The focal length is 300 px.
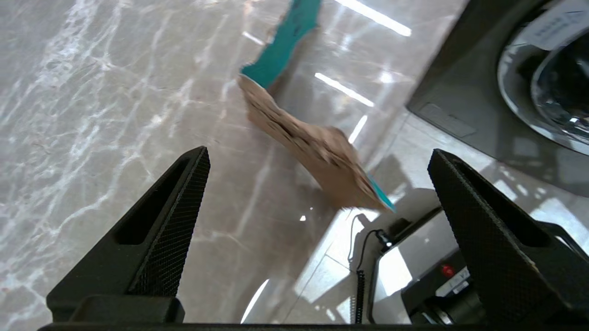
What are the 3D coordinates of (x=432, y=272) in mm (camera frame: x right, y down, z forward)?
(327, 247, 702)

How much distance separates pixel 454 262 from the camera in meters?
0.695

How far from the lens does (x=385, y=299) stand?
0.723m

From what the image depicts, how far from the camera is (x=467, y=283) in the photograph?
0.695 meters

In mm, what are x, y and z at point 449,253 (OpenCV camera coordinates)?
(370, 204, 705)

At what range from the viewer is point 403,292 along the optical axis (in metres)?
0.715

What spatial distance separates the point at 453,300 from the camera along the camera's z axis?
2.324 ft

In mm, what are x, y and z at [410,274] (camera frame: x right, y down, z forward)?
(283, 261, 725)

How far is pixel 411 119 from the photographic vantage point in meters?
0.944

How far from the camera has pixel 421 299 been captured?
701 millimetres

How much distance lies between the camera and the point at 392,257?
29.40 inches

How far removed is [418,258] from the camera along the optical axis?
0.732 metres
